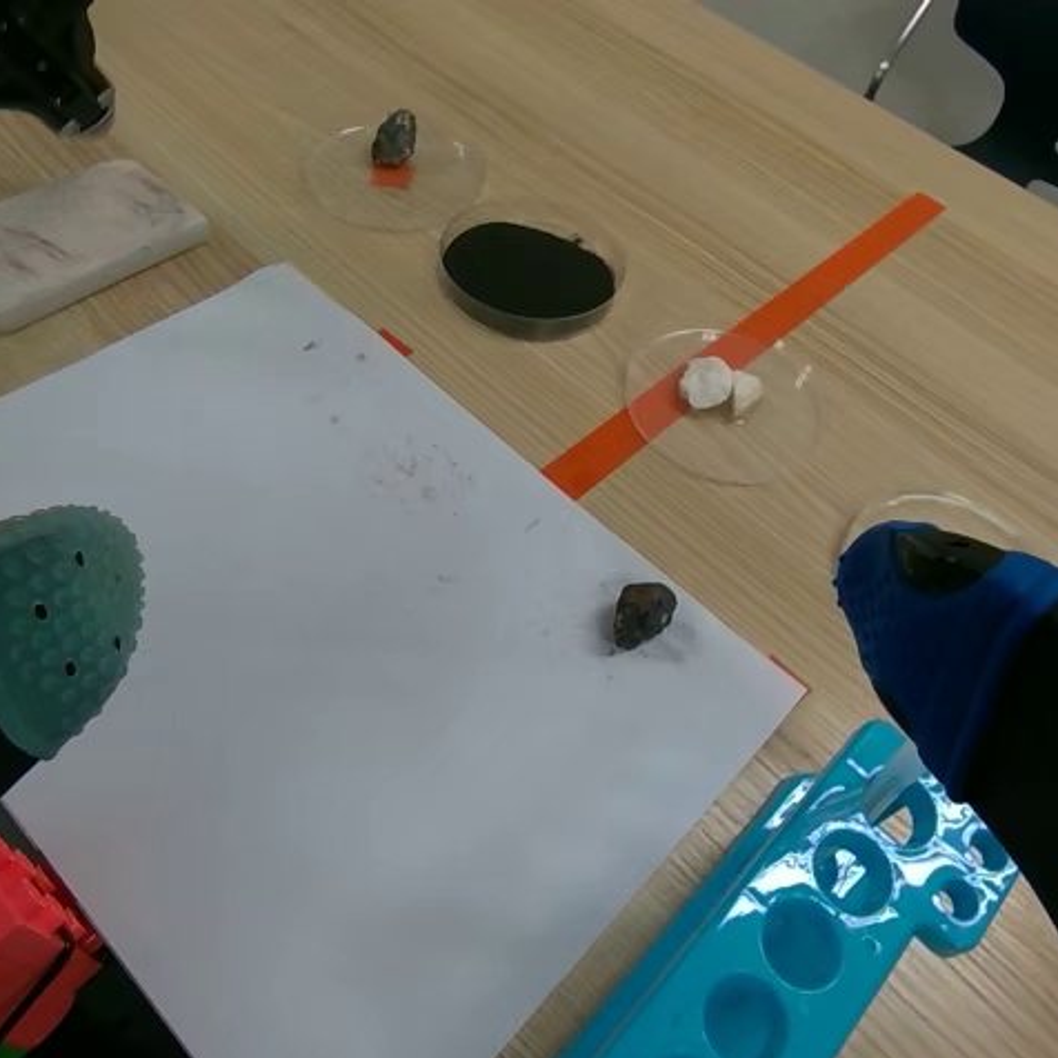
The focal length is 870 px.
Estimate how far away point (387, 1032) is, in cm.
23.5
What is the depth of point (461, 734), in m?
0.28
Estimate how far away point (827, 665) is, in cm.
31.8
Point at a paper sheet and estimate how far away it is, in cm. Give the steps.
Location: (296, 645)
Edge pixels: (69, 883), (468, 414)
Apparent span = sqrt((468 - 69)**2 + (883 - 414)**2) = 616 px
Physical span ~ 21.1 cm
Distance from the camera = focal length * physical span / apparent span = 870 * 21.1 / 616 = 29.8 cm
